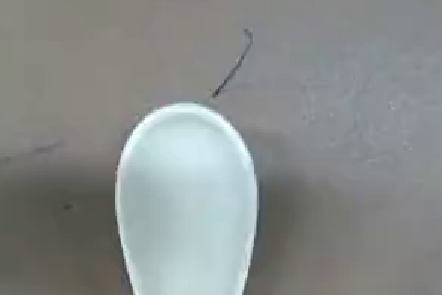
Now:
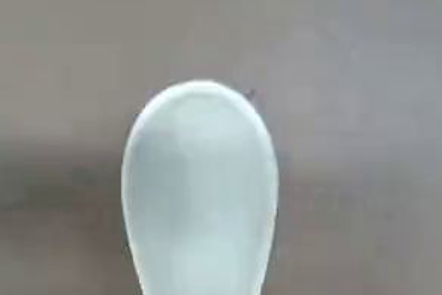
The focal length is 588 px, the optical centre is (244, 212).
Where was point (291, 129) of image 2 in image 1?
[296, 81]
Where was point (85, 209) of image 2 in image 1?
[34, 185]
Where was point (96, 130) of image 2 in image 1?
[48, 84]
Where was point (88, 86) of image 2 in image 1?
[38, 29]
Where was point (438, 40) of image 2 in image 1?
out of view
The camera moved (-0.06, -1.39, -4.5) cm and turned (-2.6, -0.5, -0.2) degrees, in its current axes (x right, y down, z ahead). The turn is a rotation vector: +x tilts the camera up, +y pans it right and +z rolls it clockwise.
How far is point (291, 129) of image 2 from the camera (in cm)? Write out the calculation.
In image 1: (296, 81)
Lens distortion: small
With the camera's turn undone = (296, 81) rotated by (2.6, 0.5, 0.2) degrees = (302, 53)
Disparity in y = 53 - 129 = -76 px
Pixels from centre = 53 - 212 = -159 px
Depth = (focal length * move down - pixels from centre * move ahead) / disparity = (588 * (-1.39) - (-159) * (-4.5)) / (-76) = (-817.32 - 715.5) / (-76) = -1532.82 / (-76) = 20.2 cm
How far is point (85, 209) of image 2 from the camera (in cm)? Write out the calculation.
In image 1: (34, 185)
Lens distortion: small
With the camera's turn undone = (34, 185) rotated by (2.6, 0.5, 0.2) degrees = (39, 158)
Disparity in y = 158 - 209 = -51 px
Pixels from centre = 158 - 212 = -54 px
Depth = (focal length * move down - pixels from centre * move ahead) / disparity = (588 * (-1.39) - (-54) * (-4.5)) / (-51) = (-817.32 - 243) / (-51) = -1060.32 / (-51) = 20.8 cm
